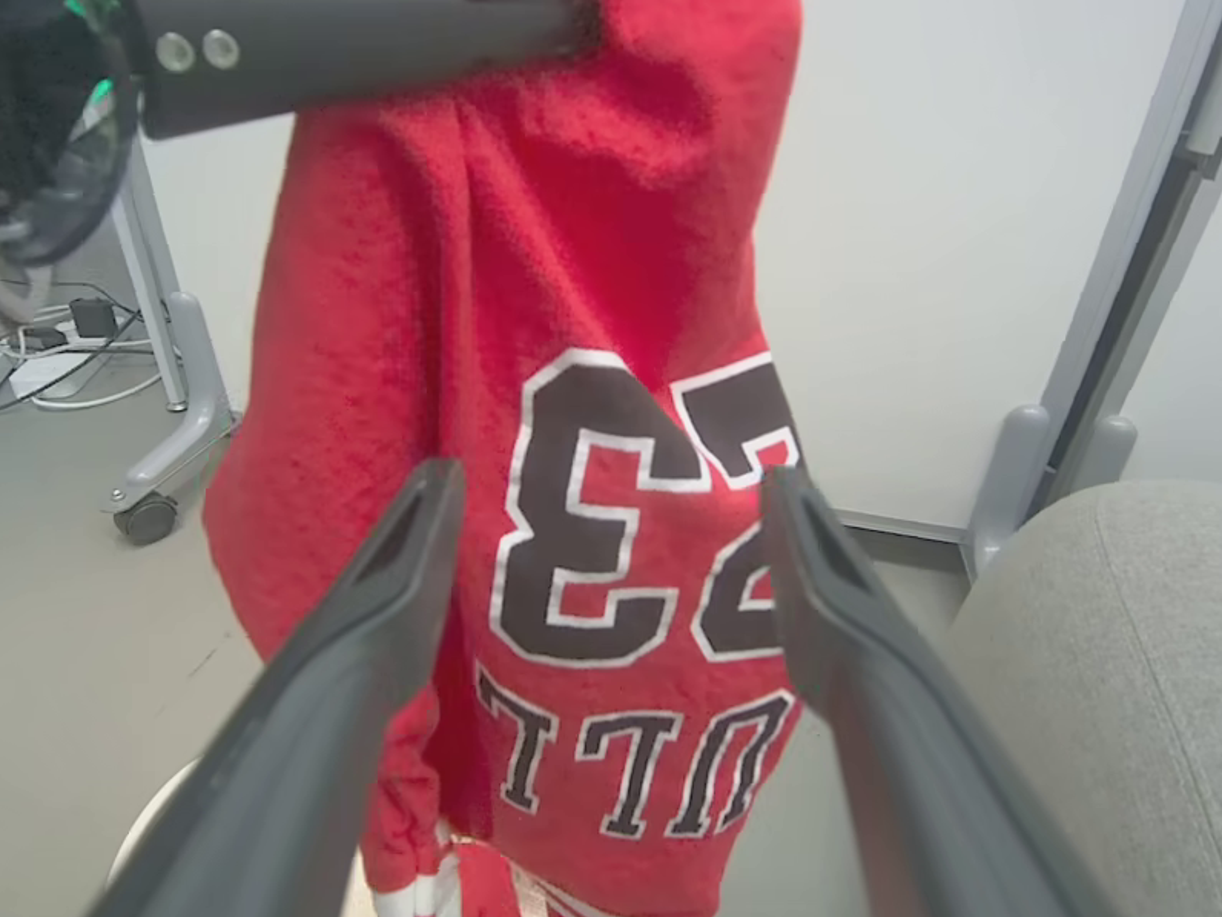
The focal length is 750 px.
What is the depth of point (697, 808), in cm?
19.3
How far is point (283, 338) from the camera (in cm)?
13.4
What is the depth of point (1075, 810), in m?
0.317
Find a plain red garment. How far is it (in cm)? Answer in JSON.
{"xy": [510, 318], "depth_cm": 13.7}
